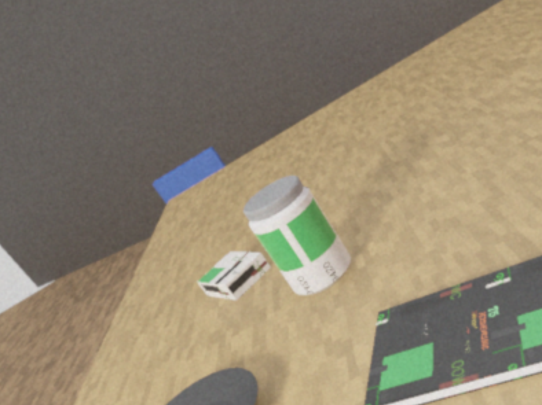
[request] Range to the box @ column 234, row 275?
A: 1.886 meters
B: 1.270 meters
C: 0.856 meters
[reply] C: 0.856 meters
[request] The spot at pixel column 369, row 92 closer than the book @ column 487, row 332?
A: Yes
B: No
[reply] B: No
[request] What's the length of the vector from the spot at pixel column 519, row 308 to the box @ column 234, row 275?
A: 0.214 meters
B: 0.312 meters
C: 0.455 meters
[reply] C: 0.455 meters
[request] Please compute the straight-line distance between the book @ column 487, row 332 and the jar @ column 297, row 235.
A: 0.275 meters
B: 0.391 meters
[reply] A: 0.275 meters
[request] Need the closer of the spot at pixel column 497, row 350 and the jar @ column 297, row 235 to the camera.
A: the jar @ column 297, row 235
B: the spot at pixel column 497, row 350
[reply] B: the spot at pixel column 497, row 350
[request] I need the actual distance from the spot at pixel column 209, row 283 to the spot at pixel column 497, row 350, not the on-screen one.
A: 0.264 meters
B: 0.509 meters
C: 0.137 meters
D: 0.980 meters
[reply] B: 0.509 meters
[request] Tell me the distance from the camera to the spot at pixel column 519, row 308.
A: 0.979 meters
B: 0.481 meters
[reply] B: 0.481 meters
